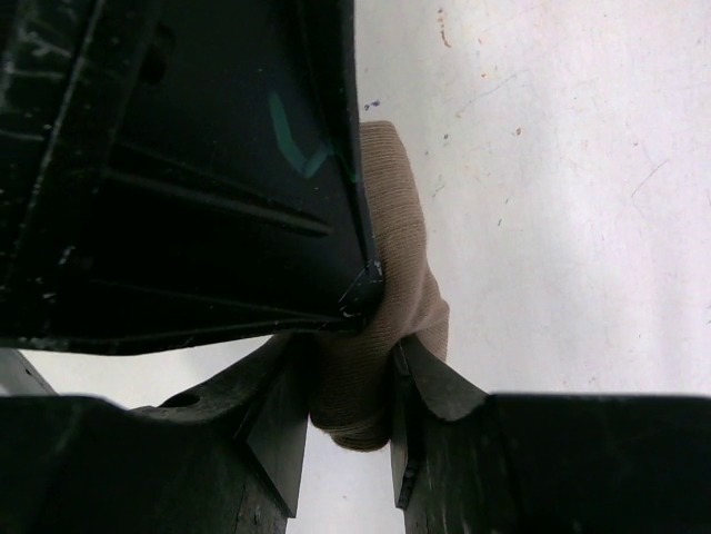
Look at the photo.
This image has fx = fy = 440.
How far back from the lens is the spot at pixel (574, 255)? 21.0 centimetres
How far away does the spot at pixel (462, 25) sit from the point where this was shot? 16.4 centimetres
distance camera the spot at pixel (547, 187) 19.5 centimetres
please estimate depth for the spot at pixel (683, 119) 19.1 centimetres
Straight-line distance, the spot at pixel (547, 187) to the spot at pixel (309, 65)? 15.3 centimetres
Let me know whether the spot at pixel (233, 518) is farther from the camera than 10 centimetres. no
